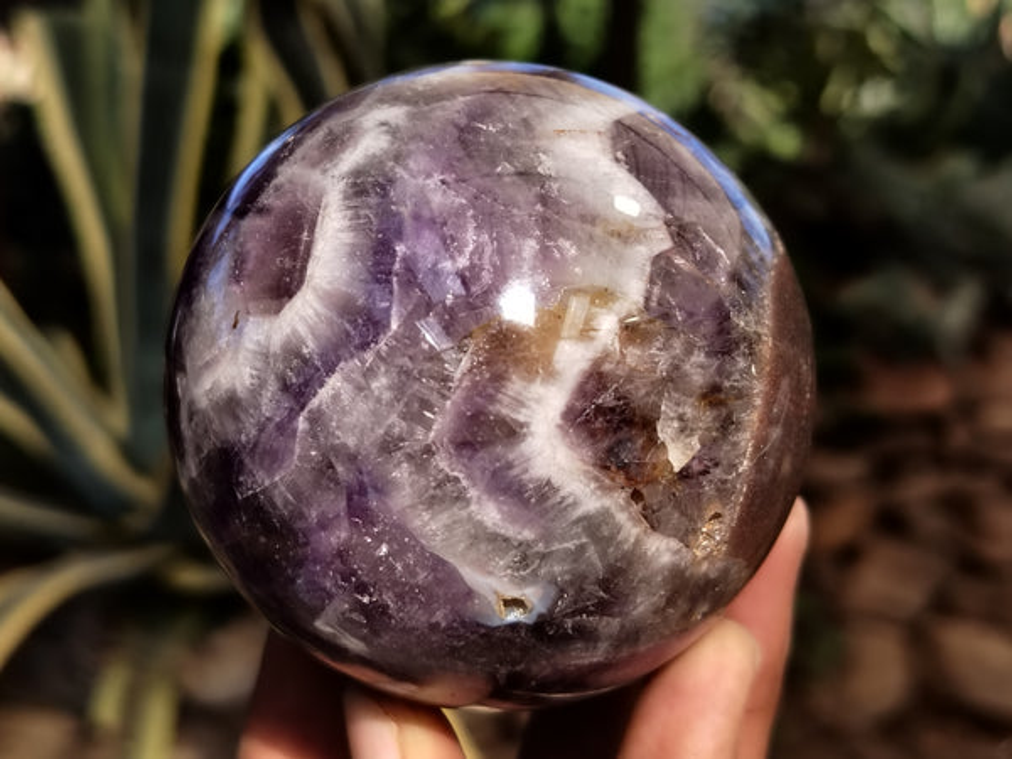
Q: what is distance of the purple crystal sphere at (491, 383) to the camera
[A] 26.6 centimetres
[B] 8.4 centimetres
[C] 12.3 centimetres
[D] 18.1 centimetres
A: D
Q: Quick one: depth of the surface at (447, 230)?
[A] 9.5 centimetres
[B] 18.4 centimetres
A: B
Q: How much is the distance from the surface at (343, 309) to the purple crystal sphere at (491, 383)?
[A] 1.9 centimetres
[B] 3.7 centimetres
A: A
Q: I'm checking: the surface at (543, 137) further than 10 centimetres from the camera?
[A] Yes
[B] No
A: A
